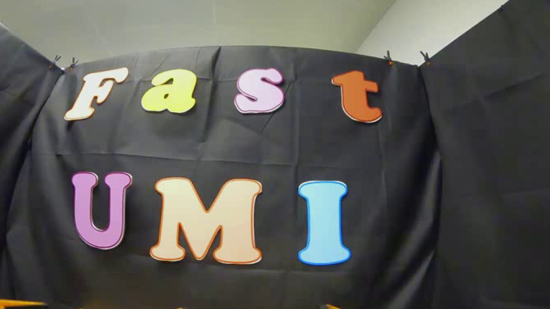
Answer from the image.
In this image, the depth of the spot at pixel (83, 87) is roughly 1032 mm.
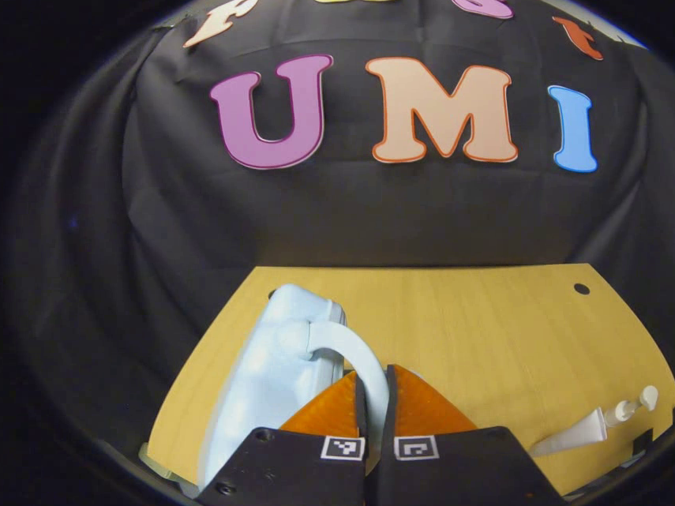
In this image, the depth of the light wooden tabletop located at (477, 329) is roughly 430 mm.
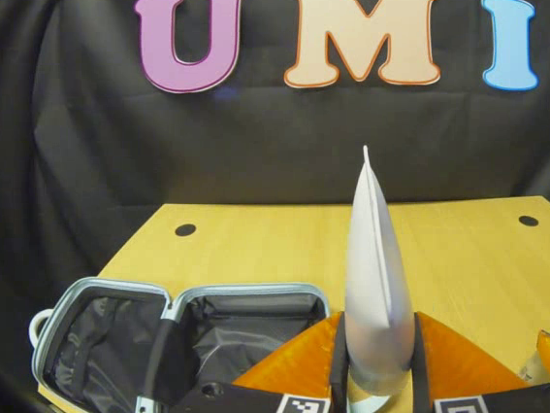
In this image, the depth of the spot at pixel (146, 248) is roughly 677 mm.
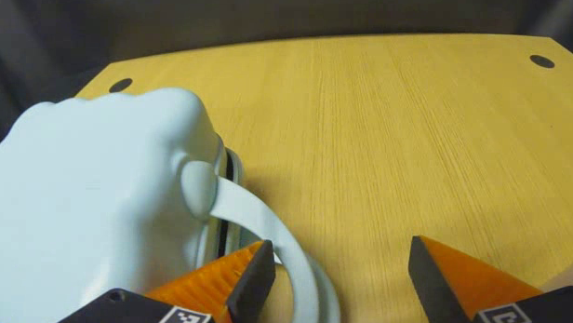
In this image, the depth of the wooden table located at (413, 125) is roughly 329 mm.
